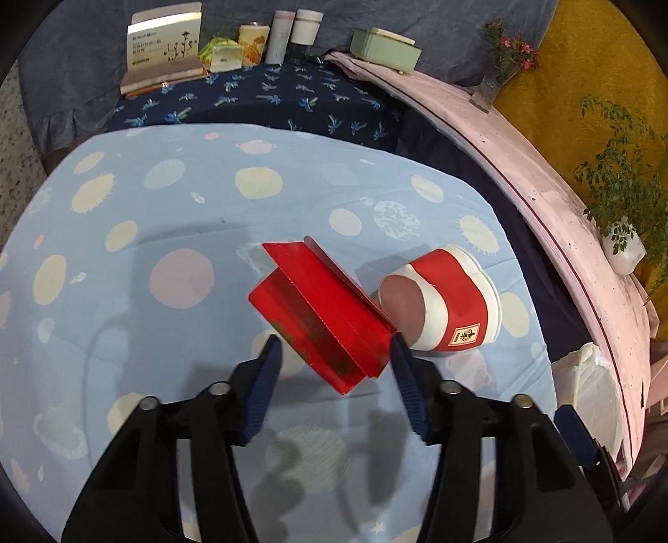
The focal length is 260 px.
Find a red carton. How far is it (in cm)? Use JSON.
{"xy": [360, 332], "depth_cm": 13.2}
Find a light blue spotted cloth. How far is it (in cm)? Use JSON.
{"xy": [133, 262], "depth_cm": 14.9}
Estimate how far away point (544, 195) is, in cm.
38.8
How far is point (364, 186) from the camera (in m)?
0.258
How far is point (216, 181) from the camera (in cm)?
21.0
